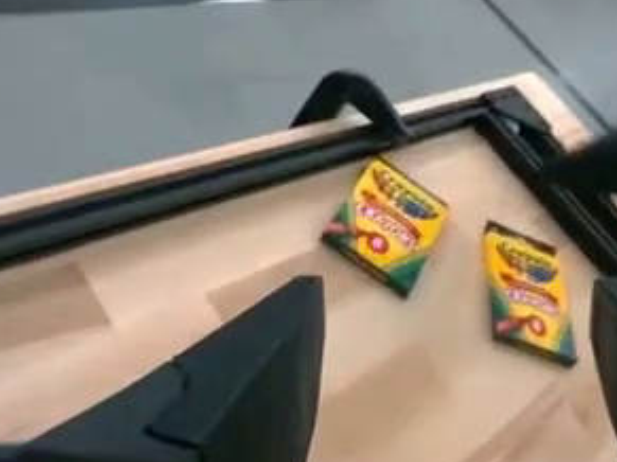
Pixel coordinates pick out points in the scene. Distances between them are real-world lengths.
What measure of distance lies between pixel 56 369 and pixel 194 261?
9.7 centimetres

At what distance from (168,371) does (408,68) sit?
2.34m

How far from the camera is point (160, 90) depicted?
175.4 centimetres

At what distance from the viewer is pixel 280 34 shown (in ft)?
6.96

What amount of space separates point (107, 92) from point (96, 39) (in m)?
0.19

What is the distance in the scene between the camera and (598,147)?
36.4 cm

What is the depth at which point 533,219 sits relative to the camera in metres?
0.58

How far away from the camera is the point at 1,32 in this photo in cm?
165.3

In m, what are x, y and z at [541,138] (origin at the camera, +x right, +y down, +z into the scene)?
(0.225, -0.089, 0.638)

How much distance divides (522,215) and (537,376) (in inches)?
6.26

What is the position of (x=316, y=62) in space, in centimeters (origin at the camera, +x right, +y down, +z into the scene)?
(3.0, -52.2, 211.0)

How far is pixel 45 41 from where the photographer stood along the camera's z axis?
1.69m

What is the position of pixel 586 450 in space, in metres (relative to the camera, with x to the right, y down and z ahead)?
(0.186, 0.147, 0.449)

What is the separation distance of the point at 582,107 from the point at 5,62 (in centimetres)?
214.9

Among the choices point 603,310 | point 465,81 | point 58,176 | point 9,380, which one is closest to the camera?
point 603,310

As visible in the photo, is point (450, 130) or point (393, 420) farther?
point (450, 130)

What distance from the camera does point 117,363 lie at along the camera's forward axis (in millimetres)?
357

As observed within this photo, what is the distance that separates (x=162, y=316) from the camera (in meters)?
0.38

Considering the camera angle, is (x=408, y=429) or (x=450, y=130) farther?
(x=450, y=130)

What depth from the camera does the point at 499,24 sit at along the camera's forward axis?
286.9 cm

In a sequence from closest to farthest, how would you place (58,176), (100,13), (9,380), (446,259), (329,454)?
(9,380) → (329,454) → (446,259) → (58,176) → (100,13)

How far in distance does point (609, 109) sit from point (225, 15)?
173.4cm
